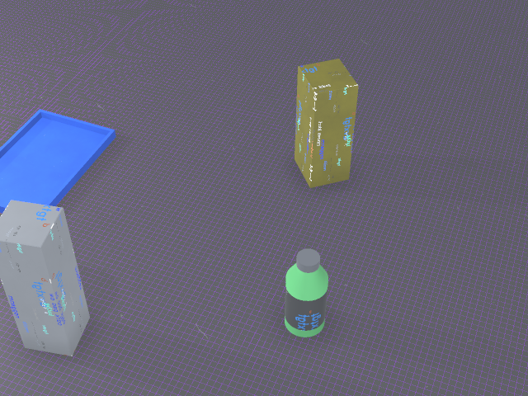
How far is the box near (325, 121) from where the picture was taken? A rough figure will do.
1.2 metres
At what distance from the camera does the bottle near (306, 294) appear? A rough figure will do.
1.0 metres
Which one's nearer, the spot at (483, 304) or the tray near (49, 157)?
The spot at (483, 304)
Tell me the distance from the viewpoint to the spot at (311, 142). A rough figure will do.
1.2 metres
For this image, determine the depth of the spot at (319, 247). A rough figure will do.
1.2 metres
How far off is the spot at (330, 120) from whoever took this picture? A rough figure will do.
1.2 metres
